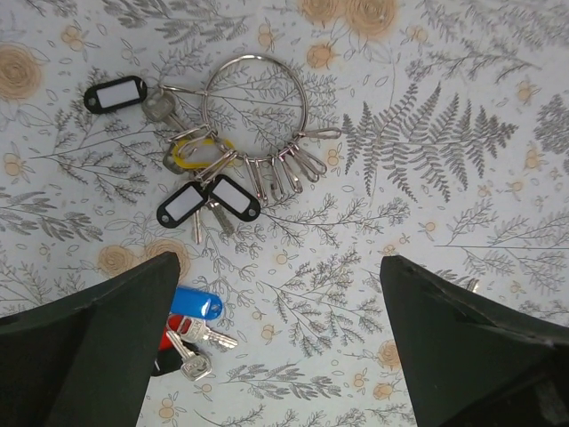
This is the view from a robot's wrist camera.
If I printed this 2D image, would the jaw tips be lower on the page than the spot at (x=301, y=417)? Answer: no
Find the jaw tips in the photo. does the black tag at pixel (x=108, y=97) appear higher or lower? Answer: higher
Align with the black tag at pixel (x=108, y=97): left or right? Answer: left
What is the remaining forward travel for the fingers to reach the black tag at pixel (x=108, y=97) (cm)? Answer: about 15.9 cm
